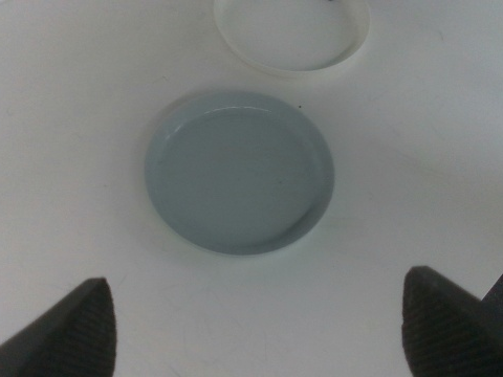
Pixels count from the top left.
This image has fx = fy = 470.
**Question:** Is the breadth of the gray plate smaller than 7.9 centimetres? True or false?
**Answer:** false

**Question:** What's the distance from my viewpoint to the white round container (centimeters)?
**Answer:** approximately 60 centimetres

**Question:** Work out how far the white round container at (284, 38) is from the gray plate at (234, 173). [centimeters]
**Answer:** approximately 21 centimetres

